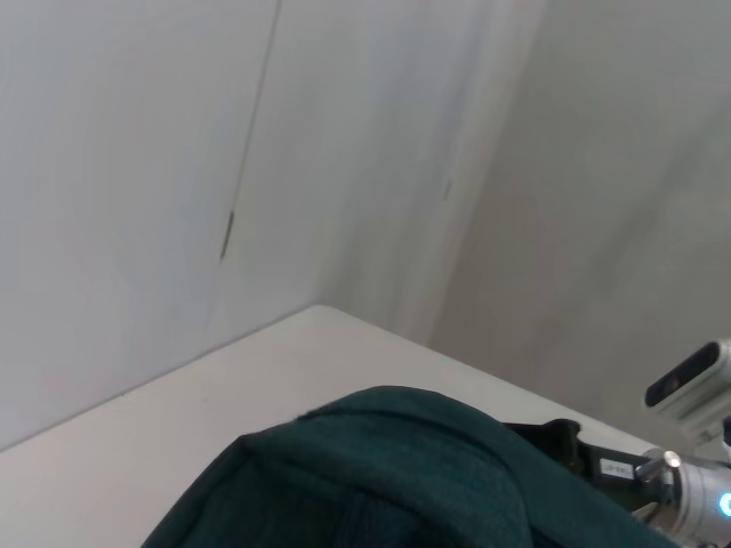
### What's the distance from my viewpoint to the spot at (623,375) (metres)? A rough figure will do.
1.5

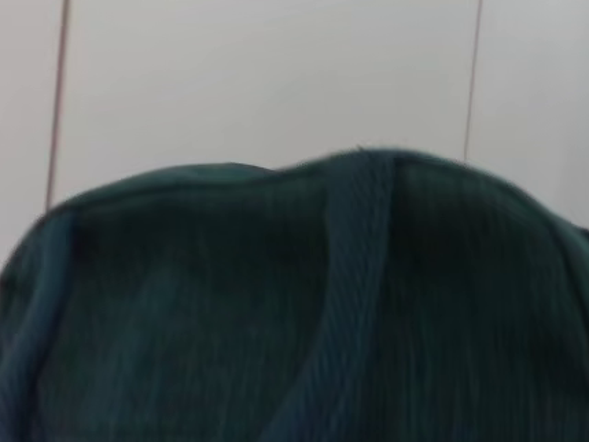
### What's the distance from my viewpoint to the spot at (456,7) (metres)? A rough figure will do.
0.7

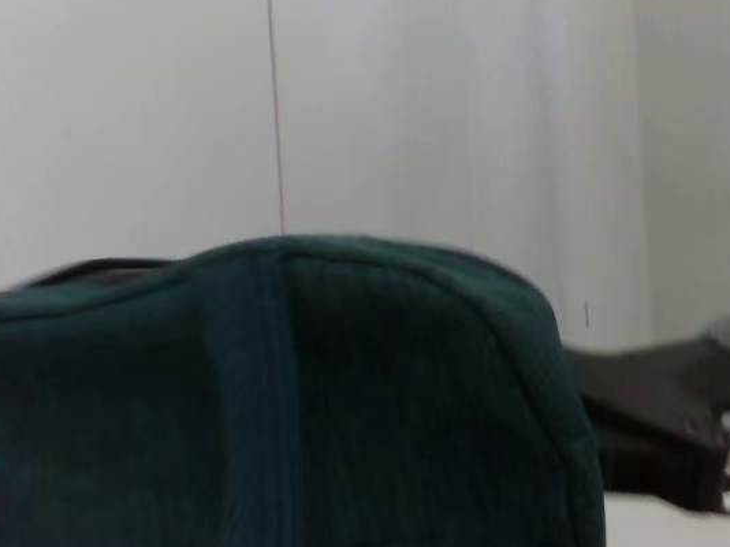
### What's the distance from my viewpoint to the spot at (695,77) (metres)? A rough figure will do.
1.5

